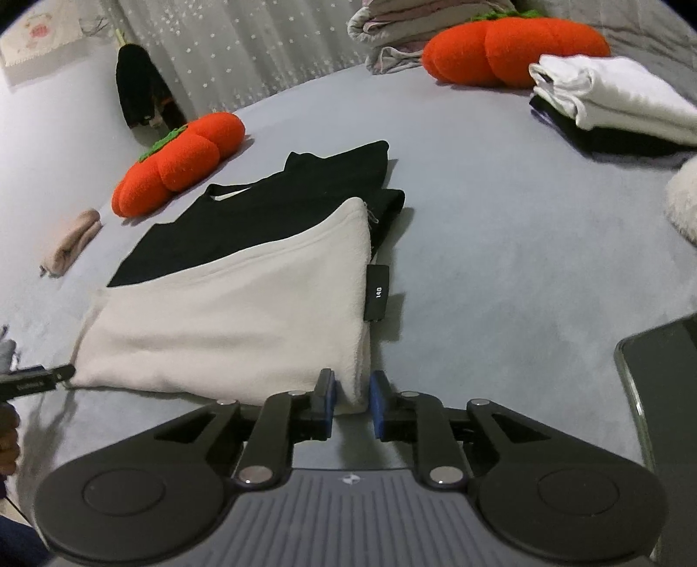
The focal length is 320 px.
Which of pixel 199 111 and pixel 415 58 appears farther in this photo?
pixel 199 111

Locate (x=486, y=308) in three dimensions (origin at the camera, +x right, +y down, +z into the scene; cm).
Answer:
(7.6, 0.3, 17.1)

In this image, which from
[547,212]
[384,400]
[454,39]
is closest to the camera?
[384,400]

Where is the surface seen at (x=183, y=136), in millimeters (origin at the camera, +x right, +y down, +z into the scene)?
(-361, -361, 571)

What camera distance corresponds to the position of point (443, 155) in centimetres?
30.6

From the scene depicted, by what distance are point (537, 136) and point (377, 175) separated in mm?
191

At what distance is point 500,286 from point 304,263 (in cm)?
12.9

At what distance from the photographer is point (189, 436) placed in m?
0.072

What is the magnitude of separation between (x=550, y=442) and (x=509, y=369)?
8.8 centimetres

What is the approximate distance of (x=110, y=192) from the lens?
188.7cm

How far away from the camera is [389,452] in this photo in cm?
13.8

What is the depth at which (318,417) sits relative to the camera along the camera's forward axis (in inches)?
3.54

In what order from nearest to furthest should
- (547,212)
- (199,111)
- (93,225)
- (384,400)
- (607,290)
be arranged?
(384,400) < (607,290) < (547,212) < (93,225) < (199,111)

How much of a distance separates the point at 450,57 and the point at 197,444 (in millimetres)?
599

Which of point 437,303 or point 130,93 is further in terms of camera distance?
point 130,93

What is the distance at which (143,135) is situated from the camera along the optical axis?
2.146 meters

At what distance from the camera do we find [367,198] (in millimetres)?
267

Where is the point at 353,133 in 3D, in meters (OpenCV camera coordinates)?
(0.006, -0.255, 0.444)

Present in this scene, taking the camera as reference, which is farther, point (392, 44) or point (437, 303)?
point (392, 44)

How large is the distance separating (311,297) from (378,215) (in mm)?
92

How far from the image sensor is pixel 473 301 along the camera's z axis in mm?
177

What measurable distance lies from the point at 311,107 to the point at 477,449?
2.755ft

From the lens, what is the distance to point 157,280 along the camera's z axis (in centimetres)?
30.4
